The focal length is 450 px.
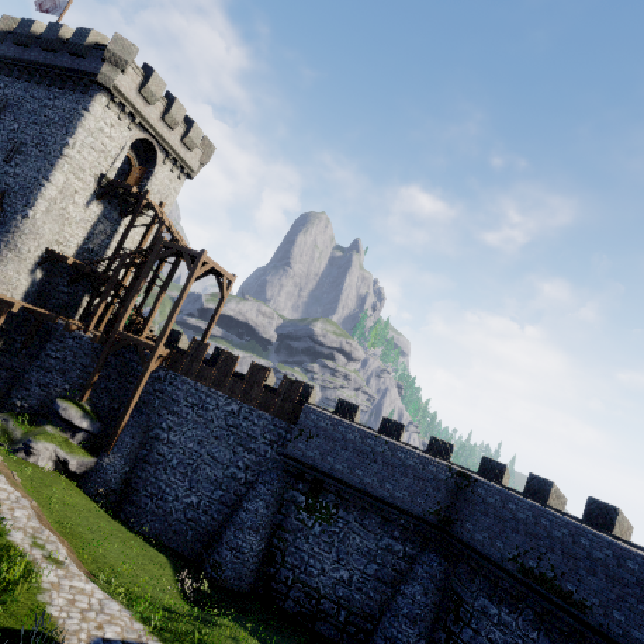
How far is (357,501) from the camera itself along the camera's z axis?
21.3 metres

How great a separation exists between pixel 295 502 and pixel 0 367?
18663mm

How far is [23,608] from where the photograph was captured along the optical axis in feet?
36.0

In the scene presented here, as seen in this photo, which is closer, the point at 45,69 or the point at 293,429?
the point at 293,429

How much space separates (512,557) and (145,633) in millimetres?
12539

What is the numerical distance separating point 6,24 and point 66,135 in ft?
36.5

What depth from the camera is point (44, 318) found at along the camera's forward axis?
26.8m

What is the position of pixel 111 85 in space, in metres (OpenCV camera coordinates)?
(-12.85, -14.52, 27.85)

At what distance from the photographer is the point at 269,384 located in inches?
1124

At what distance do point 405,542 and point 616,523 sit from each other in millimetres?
8673

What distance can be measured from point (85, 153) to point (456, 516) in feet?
96.2

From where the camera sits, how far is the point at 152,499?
24.0 m

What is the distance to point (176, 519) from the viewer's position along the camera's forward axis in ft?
76.7

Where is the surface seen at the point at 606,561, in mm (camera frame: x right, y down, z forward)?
(8997, 7572, 14003)

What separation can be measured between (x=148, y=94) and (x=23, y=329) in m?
16.9

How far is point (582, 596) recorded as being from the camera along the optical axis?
14164mm

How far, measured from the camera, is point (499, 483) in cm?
2272

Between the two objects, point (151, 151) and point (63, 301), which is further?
point (151, 151)

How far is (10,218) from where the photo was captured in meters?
26.9

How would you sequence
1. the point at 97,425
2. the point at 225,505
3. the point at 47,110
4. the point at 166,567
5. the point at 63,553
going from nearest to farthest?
1. the point at 63,553
2. the point at 166,567
3. the point at 225,505
4. the point at 97,425
5. the point at 47,110

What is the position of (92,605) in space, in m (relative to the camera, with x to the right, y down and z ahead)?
(-6.06, 7.49, 12.18)

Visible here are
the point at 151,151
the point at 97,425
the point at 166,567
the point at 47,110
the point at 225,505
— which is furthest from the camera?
the point at 151,151

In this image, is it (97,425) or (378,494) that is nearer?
(378,494)
